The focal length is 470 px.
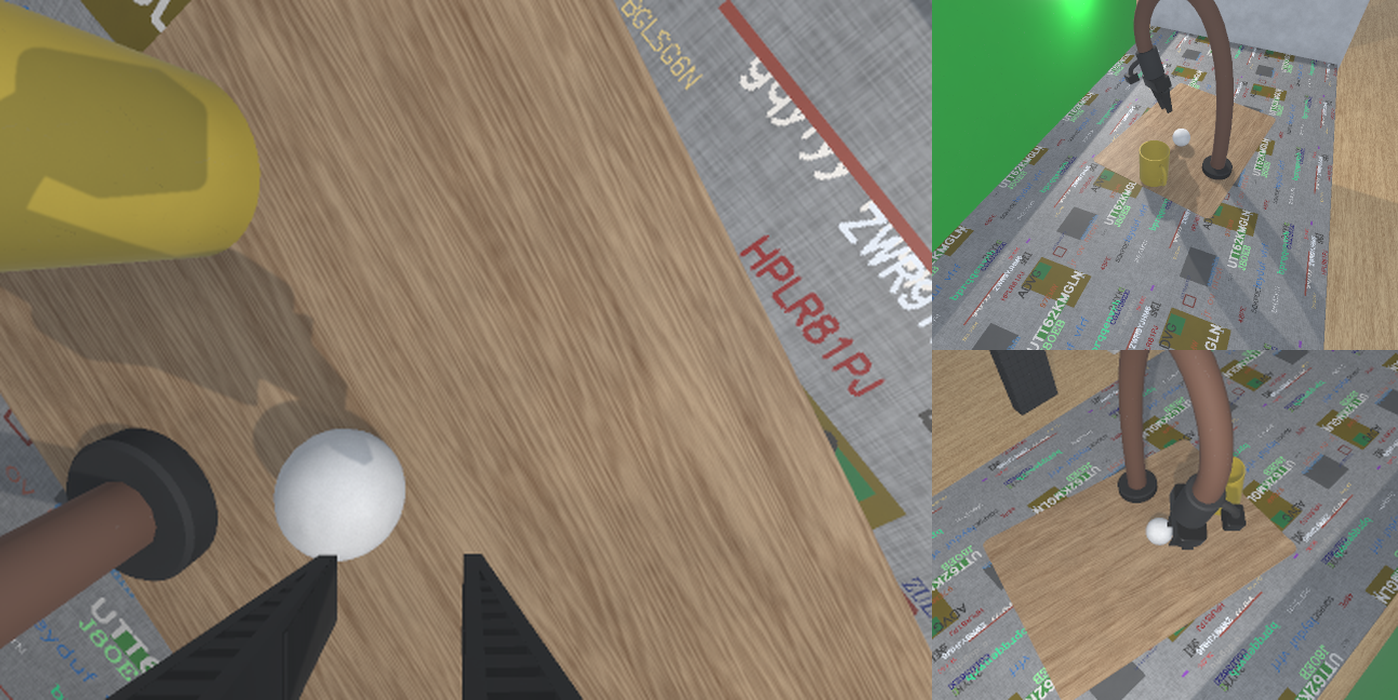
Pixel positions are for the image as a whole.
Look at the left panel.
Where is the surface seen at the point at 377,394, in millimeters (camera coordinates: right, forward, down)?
(-43, 230, 22)

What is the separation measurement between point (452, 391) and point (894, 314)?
0.170m

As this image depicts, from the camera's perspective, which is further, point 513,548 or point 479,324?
point 513,548

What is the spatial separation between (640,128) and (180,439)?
0.921ft

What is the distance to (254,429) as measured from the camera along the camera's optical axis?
0.840 feet

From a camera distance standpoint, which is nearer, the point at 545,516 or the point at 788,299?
the point at 788,299

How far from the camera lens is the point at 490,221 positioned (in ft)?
0.642

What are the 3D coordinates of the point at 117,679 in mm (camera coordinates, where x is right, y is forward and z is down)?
(-253, 348, 239)

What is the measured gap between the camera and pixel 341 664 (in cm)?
28.2

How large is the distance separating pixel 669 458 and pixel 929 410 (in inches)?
3.56

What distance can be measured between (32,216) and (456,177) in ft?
0.455

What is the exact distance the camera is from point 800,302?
173 millimetres

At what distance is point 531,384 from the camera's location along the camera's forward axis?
0.682 ft

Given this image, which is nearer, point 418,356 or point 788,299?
point 788,299

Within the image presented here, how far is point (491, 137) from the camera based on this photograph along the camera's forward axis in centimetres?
18.8

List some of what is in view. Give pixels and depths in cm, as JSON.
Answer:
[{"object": "mug", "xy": [105, 152], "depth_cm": 15.1}, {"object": "ball", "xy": [339, 493], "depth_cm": 18.8}]

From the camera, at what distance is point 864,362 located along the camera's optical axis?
17.2 cm

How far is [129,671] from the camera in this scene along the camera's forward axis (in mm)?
342
